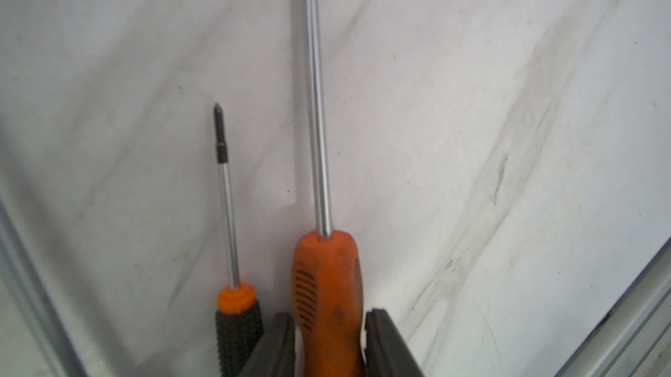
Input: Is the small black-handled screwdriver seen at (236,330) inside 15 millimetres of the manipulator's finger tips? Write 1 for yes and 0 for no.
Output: 0
